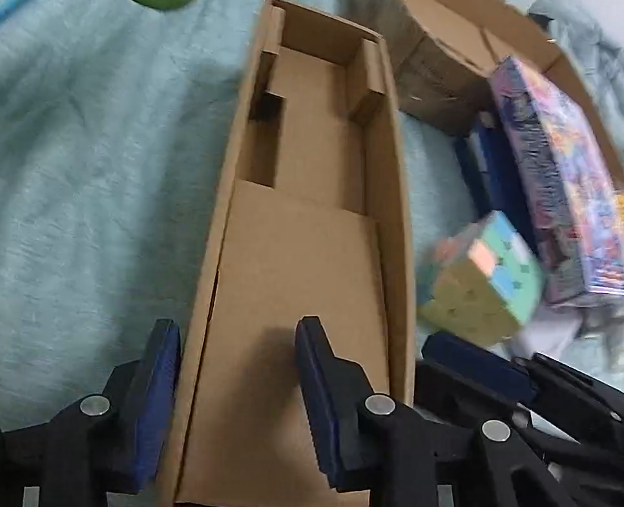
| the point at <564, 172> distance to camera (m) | 0.242 |
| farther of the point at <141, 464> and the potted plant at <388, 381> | not visible |
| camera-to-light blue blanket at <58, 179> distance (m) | 0.162 |
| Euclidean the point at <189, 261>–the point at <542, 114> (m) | 0.272 |
